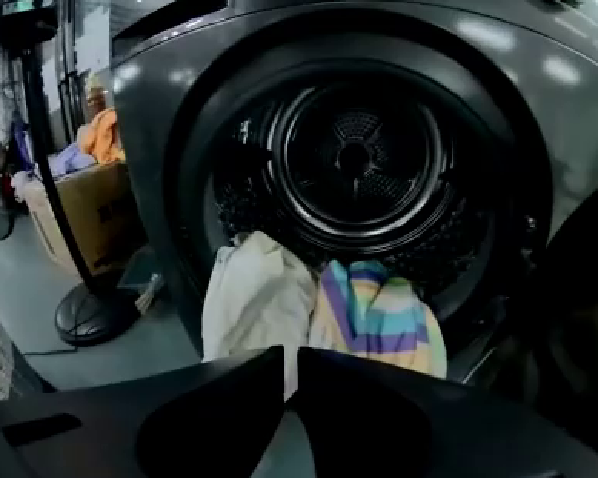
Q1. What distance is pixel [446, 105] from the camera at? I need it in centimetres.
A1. Around 16 cm.

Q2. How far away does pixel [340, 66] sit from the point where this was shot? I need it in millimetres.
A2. 165 mm or so.

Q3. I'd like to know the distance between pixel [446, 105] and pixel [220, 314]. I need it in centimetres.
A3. ~33 cm

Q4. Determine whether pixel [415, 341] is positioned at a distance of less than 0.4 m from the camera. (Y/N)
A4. Y

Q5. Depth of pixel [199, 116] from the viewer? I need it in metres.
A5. 0.21 m or so.

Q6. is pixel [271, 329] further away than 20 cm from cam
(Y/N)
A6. Y

